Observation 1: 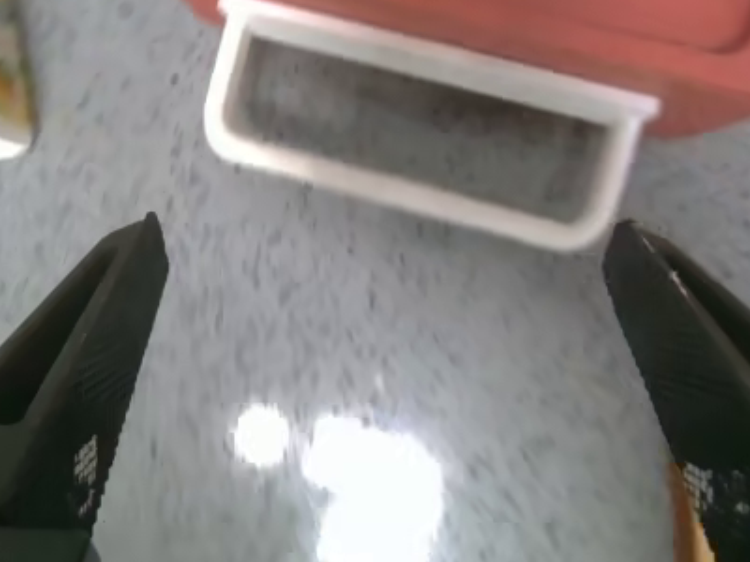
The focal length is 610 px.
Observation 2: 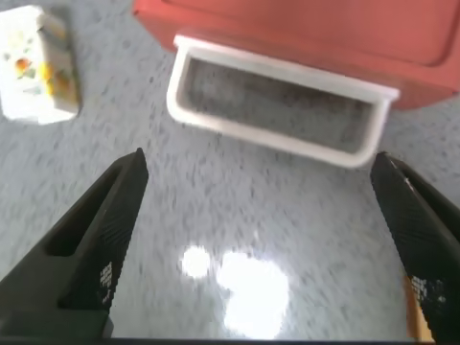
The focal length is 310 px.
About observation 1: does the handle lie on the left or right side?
right
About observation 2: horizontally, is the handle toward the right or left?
right
